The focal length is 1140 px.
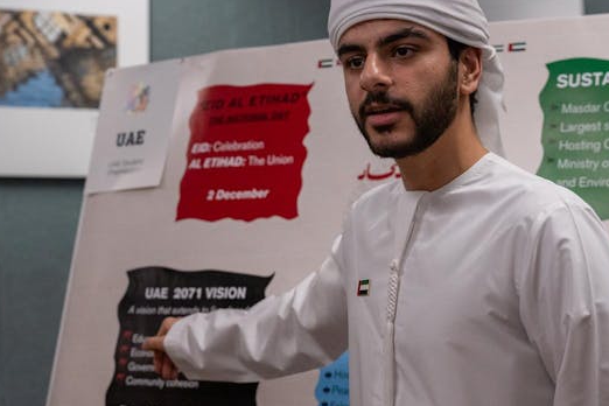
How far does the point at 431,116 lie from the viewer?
1966 mm

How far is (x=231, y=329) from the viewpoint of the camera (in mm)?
2405

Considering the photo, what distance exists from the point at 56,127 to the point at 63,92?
0.50 ft

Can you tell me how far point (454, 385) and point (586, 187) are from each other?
28.6 inches

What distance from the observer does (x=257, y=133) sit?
110 inches

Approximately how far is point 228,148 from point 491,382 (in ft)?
3.85

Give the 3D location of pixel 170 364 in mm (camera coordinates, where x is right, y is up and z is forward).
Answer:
(-295, -358, 2525)

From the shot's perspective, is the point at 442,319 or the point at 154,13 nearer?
the point at 442,319

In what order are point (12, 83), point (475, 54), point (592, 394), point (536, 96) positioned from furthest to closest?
1. point (12, 83)
2. point (536, 96)
3. point (475, 54)
4. point (592, 394)

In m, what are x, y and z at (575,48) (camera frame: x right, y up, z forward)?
(0.59, 0.34, 2.45)

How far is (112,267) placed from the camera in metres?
2.94

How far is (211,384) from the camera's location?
264 cm

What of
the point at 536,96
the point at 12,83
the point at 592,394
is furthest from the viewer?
the point at 12,83

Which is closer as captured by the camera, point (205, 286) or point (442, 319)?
point (442, 319)

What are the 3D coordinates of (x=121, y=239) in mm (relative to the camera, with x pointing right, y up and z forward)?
(-471, -95, 2946)

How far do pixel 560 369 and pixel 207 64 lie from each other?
146 cm

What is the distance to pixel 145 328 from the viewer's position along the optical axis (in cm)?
282

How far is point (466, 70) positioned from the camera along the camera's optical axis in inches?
81.3

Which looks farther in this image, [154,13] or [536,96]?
[154,13]

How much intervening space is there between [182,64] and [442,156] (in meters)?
1.14

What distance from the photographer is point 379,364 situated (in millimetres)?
1981

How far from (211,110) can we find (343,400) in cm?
82

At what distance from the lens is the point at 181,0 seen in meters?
5.11
